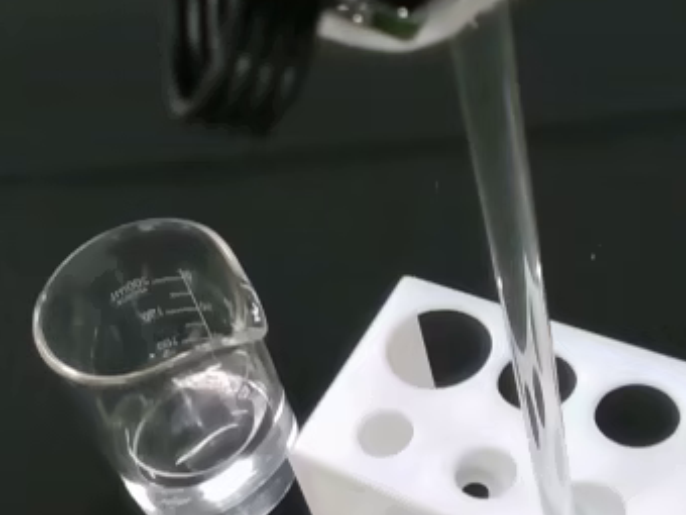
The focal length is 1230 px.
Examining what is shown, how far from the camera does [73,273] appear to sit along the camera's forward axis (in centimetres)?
40.3

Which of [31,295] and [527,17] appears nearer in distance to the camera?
[31,295]

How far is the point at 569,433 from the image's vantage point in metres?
0.334

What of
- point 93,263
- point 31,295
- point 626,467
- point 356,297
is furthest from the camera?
point 31,295

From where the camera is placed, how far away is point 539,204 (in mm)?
512

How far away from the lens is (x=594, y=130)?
1.753 ft

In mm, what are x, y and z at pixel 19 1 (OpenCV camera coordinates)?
(-184, -146, 692)

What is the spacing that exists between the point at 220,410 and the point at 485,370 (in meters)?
0.097

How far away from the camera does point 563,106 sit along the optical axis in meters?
0.549

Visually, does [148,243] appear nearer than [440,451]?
No

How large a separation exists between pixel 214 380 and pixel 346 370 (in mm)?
49

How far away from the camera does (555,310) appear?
474mm

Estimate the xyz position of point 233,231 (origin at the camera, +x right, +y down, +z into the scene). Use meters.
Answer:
(-0.048, -0.011, 0.536)

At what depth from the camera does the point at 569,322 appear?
46.9cm

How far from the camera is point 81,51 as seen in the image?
0.647 m

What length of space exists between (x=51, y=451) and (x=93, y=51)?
9.90 inches
